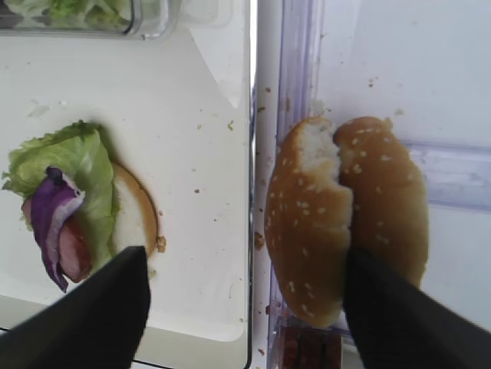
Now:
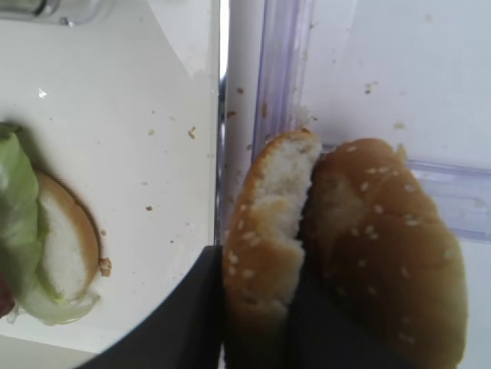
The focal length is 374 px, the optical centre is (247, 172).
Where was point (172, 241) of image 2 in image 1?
[215, 220]
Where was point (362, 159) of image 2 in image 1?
[355, 128]
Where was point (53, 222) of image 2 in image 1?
[123, 201]
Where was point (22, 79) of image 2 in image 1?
[103, 89]
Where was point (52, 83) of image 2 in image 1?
[125, 91]
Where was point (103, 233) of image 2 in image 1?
[161, 213]
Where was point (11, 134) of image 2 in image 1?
[95, 131]
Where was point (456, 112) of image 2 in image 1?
[446, 99]
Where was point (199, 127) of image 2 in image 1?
[235, 121]
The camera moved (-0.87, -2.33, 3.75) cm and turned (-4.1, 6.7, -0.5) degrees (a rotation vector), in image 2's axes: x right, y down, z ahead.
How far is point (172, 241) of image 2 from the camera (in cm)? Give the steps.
Match in image 1: (215, 220)
Lens distortion: small
With the camera's turn undone = (215, 220) rotated by (4.1, -6.7, 0.5) degrees = (170, 193)
Parallax in y = 193 - 241 = -48 px
Pixels from centre = 193 - 172 = 21 px
Depth = (focal length * move down - pixels from centre * move ahead) / parallax = (374 * (-2.33) - 21 * 3.75) / (-48) = (-871.42 - 78.75) / (-48) = -950.17 / (-48) = 19.8 cm
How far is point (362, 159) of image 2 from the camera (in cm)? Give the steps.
Match in image 1: (355, 128)
Lens distortion: small
With the camera's turn undone = (355, 128) rotated by (4.1, -6.7, 0.5) degrees = (310, 103)
Parallax in y = 103 - 159 = -56 px
Pixels from centre = 103 - 172 = -69 px
Depth = (focal length * move down - pixels from centre * move ahead) / parallax = (374 * (-2.33) - (-69) * 3.75) / (-56) = (-871.42 - (-258.75)) / (-56) = -612.67 / (-56) = 10.9 cm
